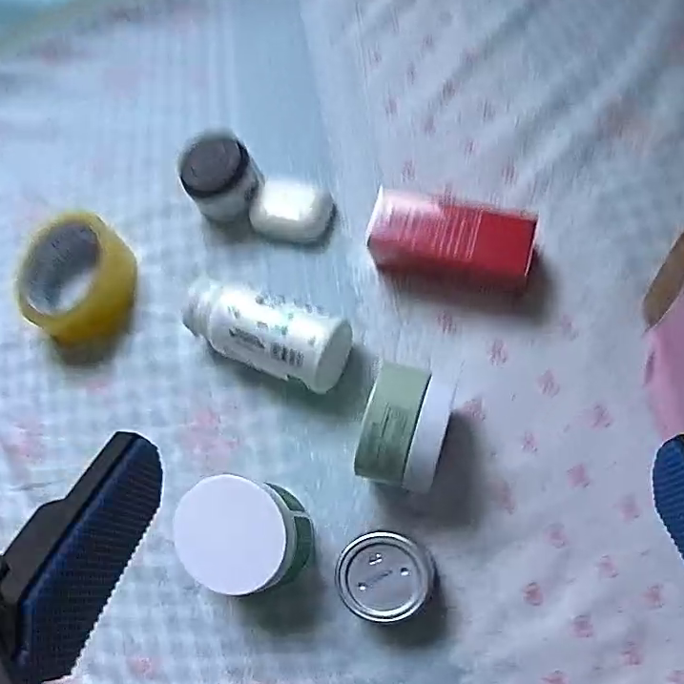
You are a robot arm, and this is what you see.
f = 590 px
Prompt: Is the black-lidded jar too wide for a parallel gripper with a 4.9 inches stroke?
Response: no

Prompt: Is the measured width of the red carton at <426, 236> above 4 inches?
Response: no

Prompt: Getting the red carton at <426, 236> to the black-lidded jar means moving it which way on screen, right or left?
Response: left

Prompt: Which is it in the photo: is the white calcium vitamin bottle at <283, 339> to the left or to the right of the red carton at <426, 236>?
Response: left

Prompt: As seen in the frame, should the white calcium vitamin bottle be carried up or down to reach the red carton at <426, 236>?
Response: up

